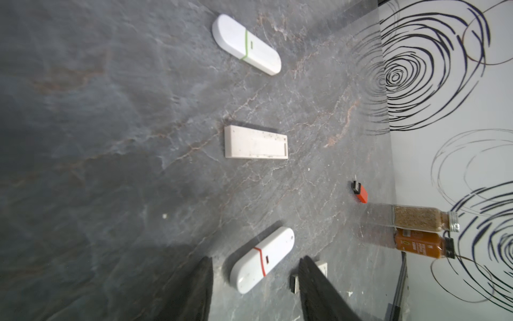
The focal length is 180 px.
<question>Aligning with the white rectangular plastic block drive at column 255, row 142. Lateral correction? Vertical correction?
1. right by 0 cm, down by 5 cm 2. right by 0 cm, up by 5 cm</question>
<answer>2</answer>
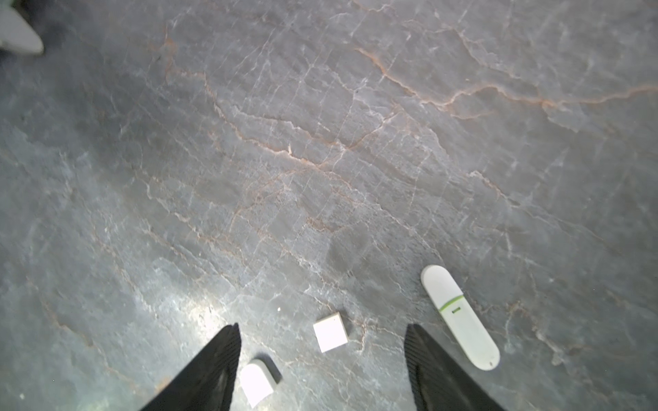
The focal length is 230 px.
<question>Aligning with the rounded white cap at column 256, row 384. Lateral correction? Vertical correction?
1. left by 4 cm, up by 7 cm 2. left by 4 cm, down by 7 cm 3. right by 4 cm, up by 7 cm 4. right by 4 cm, down by 7 cm</question>
<answer>2</answer>
